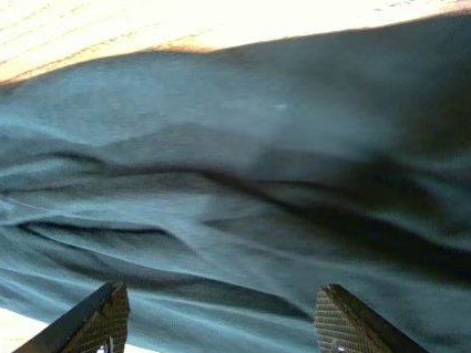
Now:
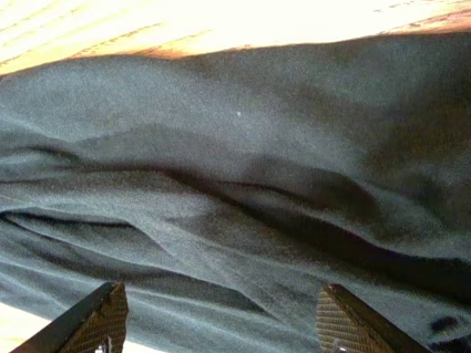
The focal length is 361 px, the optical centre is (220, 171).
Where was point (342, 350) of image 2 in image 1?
on the gripper
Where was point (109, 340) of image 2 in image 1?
on the gripper
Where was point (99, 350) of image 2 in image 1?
on the gripper
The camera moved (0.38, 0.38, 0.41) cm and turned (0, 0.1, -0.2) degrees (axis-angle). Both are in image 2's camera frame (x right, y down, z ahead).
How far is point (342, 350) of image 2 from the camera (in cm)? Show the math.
Same point in image 1: it moves with the camera, so can't triangulate
Depth by eye ≈ 7.9 cm
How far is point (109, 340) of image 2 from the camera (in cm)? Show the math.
Same point in image 1: it moves with the camera, so can't triangulate
Depth by eye ≈ 8.3 cm
